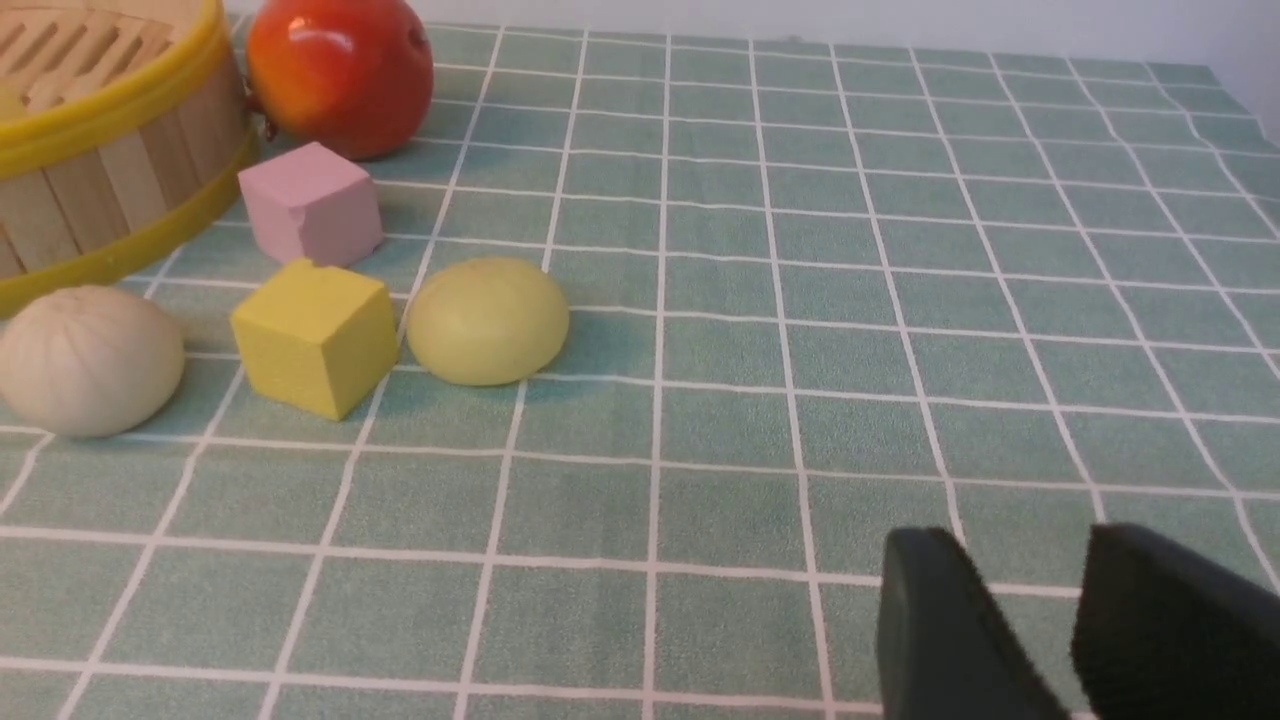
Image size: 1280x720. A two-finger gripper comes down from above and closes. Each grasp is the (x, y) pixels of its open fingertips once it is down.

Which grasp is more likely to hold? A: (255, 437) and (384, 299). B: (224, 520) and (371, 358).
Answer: A

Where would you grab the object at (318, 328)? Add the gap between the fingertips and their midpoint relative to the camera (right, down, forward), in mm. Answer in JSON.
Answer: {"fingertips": [[226, 354], [392, 403]], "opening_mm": 64, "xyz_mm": [-119, 1, 308]}

